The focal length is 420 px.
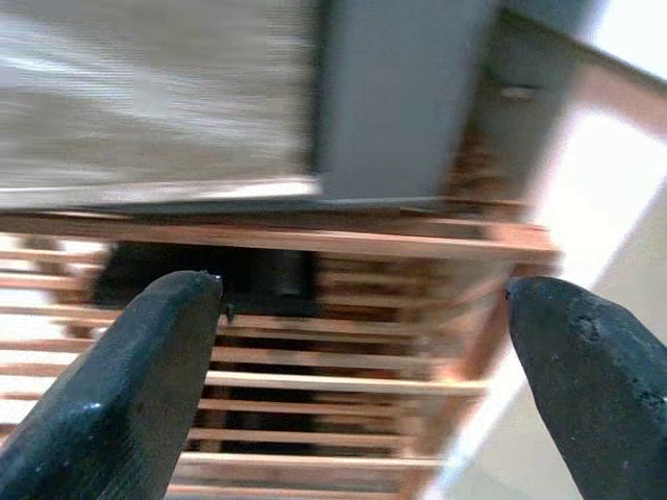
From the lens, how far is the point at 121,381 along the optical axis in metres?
0.059

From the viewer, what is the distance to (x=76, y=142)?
0.748 ft

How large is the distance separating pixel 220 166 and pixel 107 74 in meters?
0.074

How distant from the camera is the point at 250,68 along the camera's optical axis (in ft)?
0.737

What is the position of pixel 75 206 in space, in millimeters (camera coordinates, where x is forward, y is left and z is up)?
(251, 154, 23)

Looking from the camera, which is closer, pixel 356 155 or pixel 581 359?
pixel 581 359

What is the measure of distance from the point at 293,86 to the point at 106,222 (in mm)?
149

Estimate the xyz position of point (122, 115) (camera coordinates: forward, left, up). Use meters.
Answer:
(0.224, 0.113, 0.069)

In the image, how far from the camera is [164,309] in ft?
0.236

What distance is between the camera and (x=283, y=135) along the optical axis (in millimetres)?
253

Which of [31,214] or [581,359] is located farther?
[31,214]

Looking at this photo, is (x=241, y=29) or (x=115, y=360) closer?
(x=115, y=360)

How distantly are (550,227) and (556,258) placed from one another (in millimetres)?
23

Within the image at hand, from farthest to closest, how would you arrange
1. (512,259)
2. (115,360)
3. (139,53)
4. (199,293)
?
(512,259), (139,53), (199,293), (115,360)

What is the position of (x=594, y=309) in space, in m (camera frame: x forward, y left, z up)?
(0.073, -0.045, -0.011)

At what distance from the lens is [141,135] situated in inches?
9.18

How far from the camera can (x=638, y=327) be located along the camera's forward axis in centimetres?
7.0

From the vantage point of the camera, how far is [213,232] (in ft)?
0.943

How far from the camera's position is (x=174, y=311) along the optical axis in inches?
2.86

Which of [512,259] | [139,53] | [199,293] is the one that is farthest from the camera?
[512,259]

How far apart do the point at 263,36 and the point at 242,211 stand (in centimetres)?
11.0

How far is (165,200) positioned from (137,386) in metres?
0.219

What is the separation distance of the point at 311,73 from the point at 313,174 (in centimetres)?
6.3
